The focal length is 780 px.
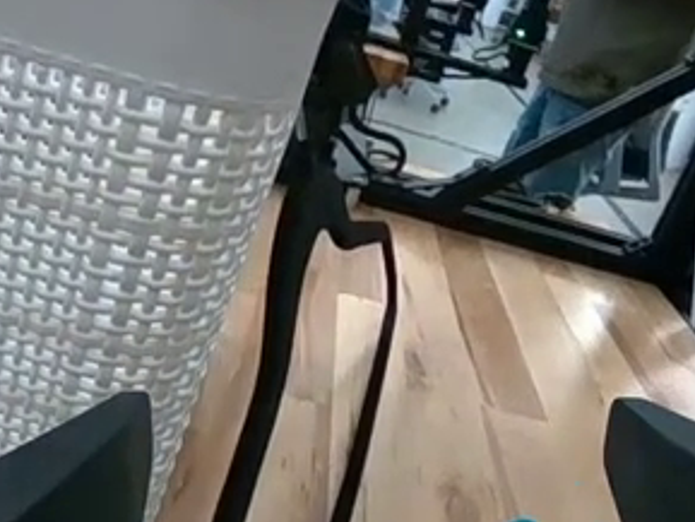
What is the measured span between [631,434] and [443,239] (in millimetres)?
717

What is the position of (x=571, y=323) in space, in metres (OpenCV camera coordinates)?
(0.200, 0.057, 0.709)

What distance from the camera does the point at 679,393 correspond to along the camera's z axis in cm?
64.5

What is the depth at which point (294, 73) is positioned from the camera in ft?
0.489

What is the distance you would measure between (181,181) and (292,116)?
0.027 meters

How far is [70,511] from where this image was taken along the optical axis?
77 millimetres

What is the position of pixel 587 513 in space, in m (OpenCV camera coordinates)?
(0.141, 0.148, 0.455)

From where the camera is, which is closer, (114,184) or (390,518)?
(114,184)

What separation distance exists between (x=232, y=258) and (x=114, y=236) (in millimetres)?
26

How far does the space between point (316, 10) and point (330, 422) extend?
343mm

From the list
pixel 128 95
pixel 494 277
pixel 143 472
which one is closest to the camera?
pixel 143 472

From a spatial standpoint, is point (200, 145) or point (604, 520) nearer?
point (200, 145)

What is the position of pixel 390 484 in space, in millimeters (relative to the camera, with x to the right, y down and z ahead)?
(23, 122, 421)

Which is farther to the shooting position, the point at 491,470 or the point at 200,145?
the point at 491,470

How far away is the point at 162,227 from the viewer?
15.3 cm

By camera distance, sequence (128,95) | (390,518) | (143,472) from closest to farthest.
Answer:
(143,472), (128,95), (390,518)

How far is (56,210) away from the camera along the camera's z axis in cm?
15.2

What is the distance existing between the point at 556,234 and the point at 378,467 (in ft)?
1.717

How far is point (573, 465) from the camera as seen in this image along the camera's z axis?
1.627 ft

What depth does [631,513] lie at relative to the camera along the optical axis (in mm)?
99

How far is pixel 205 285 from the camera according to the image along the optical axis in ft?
0.540

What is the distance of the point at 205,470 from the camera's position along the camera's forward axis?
1.228 feet

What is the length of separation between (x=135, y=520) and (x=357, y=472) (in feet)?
1.089
